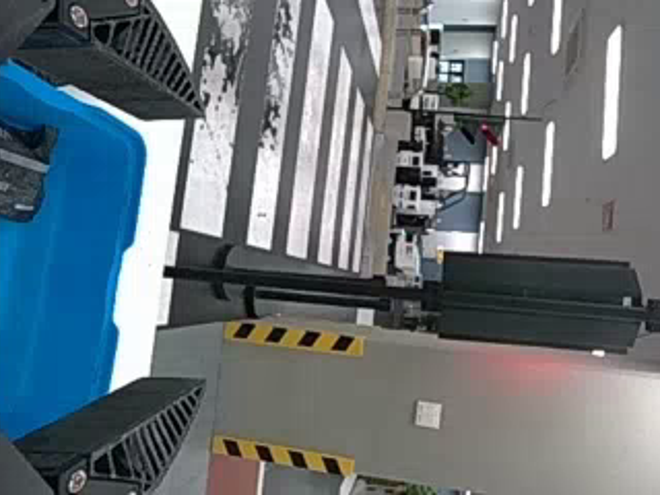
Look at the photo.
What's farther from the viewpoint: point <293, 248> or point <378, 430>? point <293, 248>
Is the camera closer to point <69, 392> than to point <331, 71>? yes
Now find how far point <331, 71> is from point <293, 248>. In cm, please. 179 centimeters
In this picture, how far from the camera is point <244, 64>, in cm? 252 centimeters
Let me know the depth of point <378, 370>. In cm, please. 235 centimeters
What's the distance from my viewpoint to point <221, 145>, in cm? 236 centimeters
